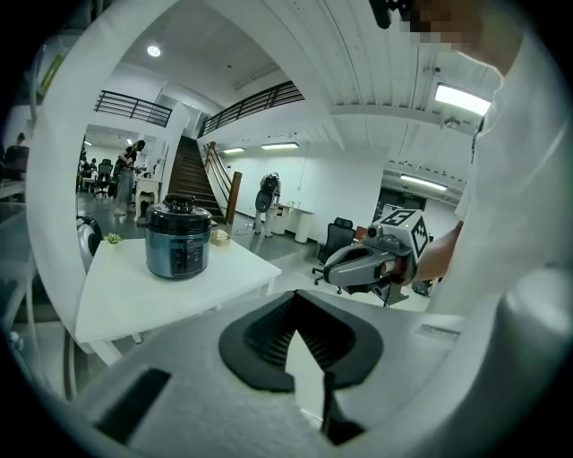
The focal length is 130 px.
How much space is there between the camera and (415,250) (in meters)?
0.16

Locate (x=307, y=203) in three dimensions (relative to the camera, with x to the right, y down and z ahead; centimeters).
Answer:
(44.8, -60.1, 346.4)

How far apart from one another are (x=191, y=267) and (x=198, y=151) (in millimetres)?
5793

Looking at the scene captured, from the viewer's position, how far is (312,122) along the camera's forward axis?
2.36 metres

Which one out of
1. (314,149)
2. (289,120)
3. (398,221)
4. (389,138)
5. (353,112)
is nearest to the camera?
(398,221)

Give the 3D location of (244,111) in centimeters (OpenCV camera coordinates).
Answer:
(-133.4, -339.3, 314.9)

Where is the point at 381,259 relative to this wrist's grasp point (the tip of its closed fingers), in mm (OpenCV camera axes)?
(123, -6, 59)

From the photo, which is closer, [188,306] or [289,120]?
[188,306]

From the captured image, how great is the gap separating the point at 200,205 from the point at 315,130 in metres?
3.17

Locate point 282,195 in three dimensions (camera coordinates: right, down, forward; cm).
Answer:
(-22.6, -90.4, 385.1)

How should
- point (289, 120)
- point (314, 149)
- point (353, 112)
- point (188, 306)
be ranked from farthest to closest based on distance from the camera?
1. point (314, 149)
2. point (289, 120)
3. point (353, 112)
4. point (188, 306)

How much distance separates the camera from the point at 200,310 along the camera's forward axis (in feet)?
1.09

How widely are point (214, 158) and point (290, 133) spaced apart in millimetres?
2604

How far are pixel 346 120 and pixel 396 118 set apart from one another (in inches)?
36.70

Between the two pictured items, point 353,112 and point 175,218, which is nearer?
point 175,218

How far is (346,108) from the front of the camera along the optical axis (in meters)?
1.59

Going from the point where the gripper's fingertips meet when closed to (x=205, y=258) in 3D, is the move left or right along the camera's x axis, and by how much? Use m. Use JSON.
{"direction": "left", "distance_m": 0.327}

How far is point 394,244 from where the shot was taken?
0.18 m

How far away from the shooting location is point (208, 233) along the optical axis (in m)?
0.46

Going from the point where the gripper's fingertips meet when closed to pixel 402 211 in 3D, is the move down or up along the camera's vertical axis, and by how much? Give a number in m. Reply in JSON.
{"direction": "up", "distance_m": 0.082}

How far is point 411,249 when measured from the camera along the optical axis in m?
0.16

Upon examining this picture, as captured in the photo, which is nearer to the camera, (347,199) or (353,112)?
(353,112)

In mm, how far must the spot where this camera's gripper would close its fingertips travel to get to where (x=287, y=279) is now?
2040

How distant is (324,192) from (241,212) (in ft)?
10.23

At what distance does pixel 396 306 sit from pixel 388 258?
98.26 inches

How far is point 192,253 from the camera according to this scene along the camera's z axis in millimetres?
386

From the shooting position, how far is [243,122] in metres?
3.01
